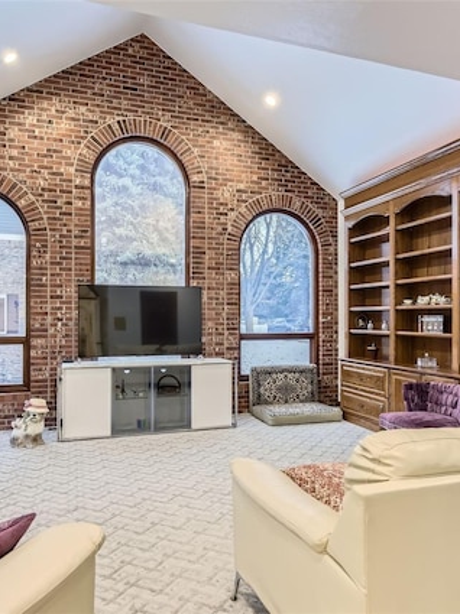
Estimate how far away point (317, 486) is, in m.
2.08
